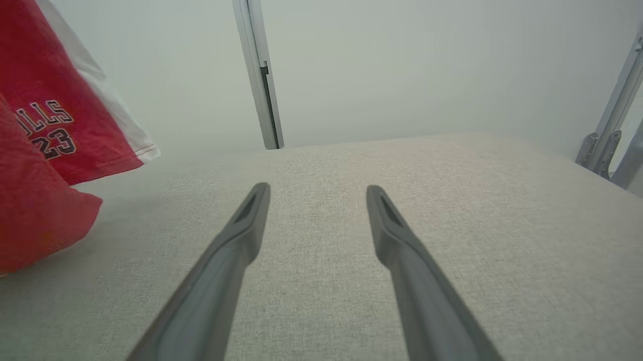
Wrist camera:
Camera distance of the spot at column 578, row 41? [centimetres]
59.8 cm
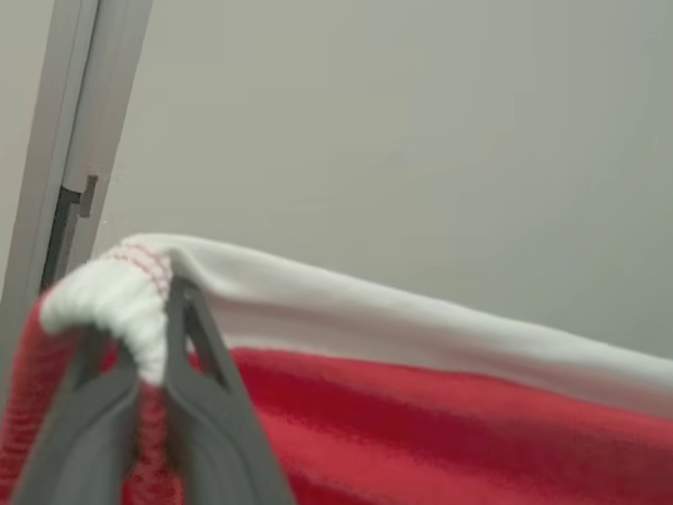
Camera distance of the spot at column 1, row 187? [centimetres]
38.9 cm
